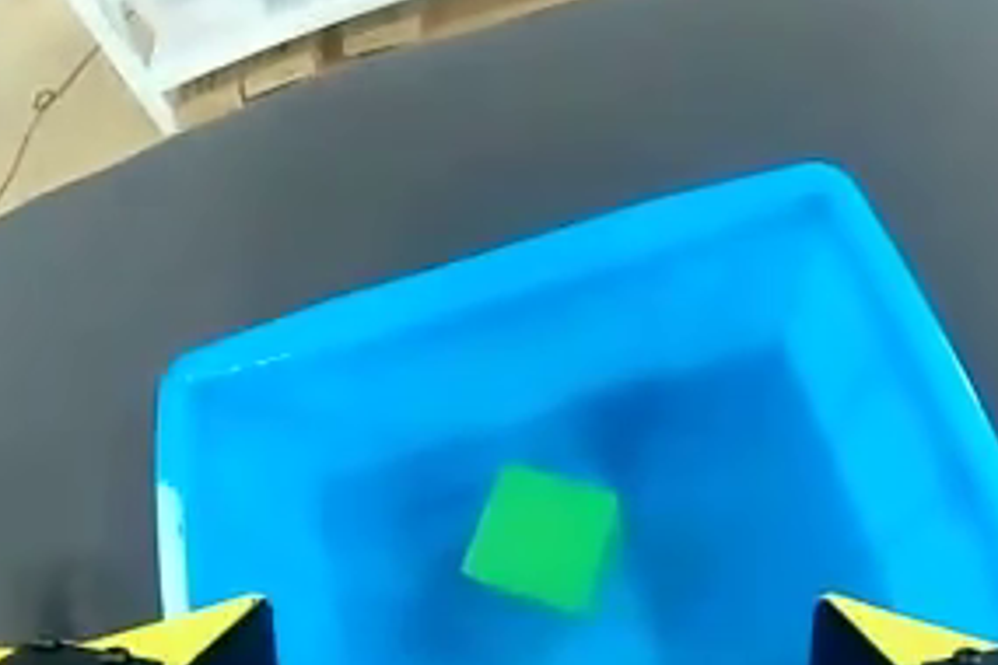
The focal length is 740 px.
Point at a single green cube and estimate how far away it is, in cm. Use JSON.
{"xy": [541, 537], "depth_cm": 16.7}
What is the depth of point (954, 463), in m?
0.129
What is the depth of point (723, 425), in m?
0.204
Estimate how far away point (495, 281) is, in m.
0.160
